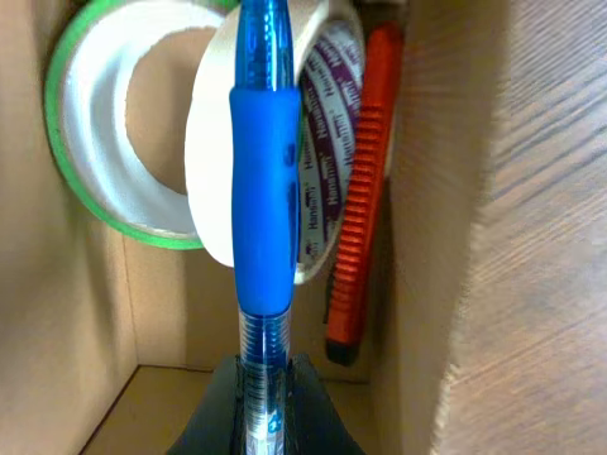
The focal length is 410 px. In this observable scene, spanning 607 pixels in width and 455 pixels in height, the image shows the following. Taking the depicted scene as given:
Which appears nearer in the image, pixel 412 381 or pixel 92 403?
pixel 412 381

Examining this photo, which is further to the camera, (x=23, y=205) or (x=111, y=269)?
(x=111, y=269)

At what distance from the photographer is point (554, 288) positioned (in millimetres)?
205

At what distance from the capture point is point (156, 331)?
21.8 centimetres

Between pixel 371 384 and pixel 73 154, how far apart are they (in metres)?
0.176

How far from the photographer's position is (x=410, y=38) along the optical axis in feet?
0.509

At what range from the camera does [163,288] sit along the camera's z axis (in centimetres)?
21.1

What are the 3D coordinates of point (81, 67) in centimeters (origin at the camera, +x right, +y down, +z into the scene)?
(-7.4, -5.4, 13.1)

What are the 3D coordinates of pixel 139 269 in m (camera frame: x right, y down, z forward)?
(-0.086, 0.022, 0.208)

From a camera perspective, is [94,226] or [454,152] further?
[94,226]

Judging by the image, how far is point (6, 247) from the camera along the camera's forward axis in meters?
0.125

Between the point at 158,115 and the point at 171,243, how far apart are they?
70mm

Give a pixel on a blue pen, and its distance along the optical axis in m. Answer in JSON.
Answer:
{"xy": [264, 190], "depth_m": 0.068}

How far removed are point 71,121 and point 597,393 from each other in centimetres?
27.6

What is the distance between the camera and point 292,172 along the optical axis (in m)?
0.070

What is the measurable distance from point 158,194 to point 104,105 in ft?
0.142

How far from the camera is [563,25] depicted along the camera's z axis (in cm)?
17.0

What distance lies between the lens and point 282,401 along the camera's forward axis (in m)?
0.080
